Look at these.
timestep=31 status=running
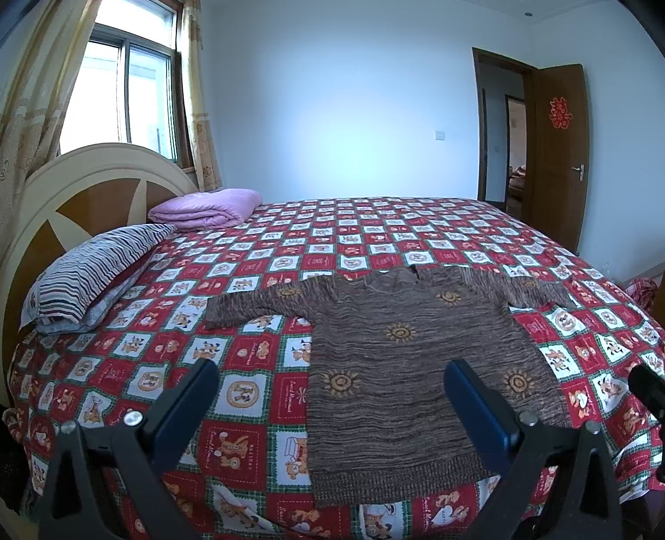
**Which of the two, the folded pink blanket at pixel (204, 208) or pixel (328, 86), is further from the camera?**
Pixel (328, 86).

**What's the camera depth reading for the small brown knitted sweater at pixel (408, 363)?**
0.39 m.

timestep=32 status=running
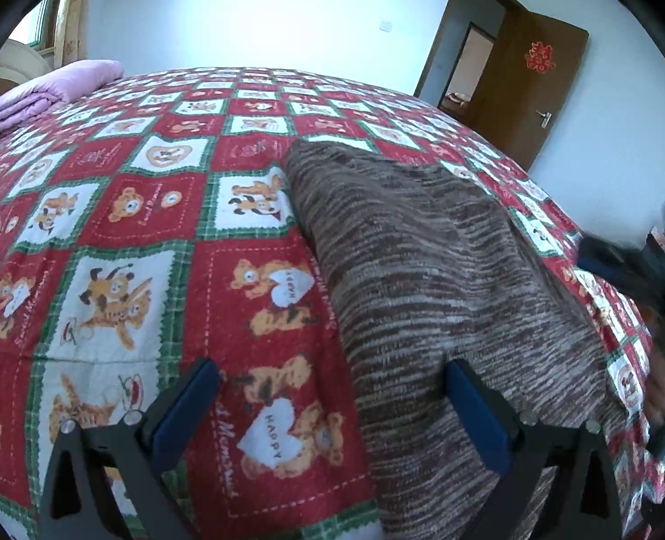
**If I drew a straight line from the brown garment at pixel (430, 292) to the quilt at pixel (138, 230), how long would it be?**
0.18 m.

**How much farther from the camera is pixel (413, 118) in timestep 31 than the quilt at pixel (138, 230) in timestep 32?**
1.95 m.

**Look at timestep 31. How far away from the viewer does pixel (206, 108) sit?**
1.56 m.

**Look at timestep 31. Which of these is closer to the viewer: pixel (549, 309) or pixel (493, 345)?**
Pixel (493, 345).

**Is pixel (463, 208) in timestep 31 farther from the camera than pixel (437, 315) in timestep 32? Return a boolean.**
True

